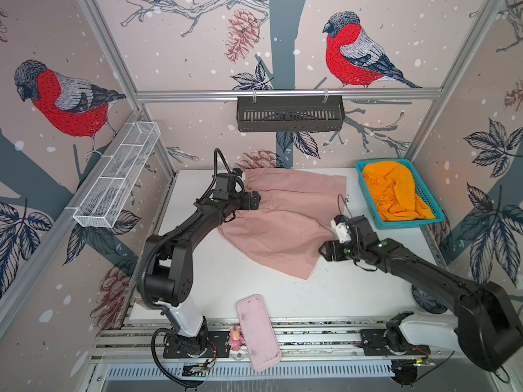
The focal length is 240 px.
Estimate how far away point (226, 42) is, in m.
0.83
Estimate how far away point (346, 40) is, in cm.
83.3
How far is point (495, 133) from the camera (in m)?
0.72
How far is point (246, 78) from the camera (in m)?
0.92
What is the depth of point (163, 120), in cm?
104.7
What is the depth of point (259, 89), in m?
0.96
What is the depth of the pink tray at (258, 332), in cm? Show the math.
Real span ≈ 9.6 cm
Endpoints: (243, 337), (273, 328)
Span in pixels = √((273 − 243)² + (337 − 328)²) = 31 px
Depth = focal length × real span / span in pixels = 240 × 9.6 / 31 = 74.3 cm
